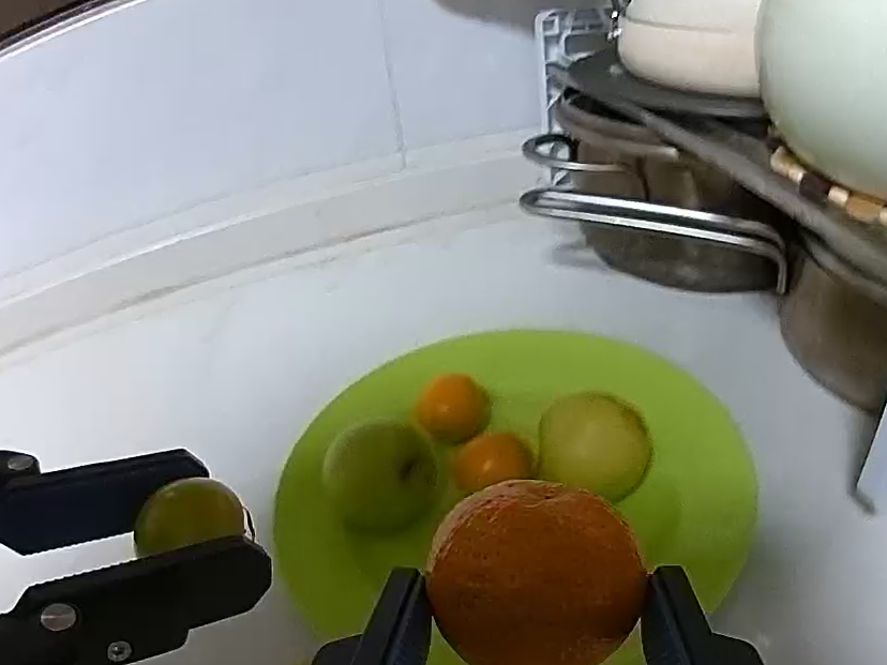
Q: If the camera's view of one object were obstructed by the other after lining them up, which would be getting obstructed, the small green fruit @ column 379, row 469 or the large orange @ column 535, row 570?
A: the small green fruit
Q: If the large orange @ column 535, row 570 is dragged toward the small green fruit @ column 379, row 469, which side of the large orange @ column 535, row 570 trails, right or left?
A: right
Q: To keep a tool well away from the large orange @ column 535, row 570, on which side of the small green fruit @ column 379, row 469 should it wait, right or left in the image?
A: left
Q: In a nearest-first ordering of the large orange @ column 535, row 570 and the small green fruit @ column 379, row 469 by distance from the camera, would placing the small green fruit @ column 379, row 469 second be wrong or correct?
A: correct
